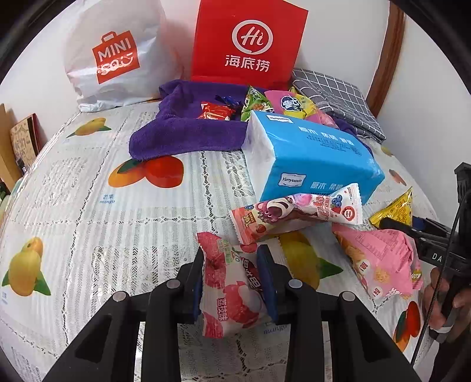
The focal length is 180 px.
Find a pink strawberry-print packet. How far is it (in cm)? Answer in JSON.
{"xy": [294, 212], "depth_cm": 13.3}
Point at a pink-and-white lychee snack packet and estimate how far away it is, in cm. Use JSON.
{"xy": [232, 297], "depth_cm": 8.9}
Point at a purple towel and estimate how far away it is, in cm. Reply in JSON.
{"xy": [182, 135], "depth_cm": 18.4}
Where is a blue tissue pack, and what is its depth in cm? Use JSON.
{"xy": [309, 159], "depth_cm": 13.1}
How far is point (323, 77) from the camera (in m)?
0.411
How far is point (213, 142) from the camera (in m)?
0.200
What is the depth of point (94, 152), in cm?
17.8
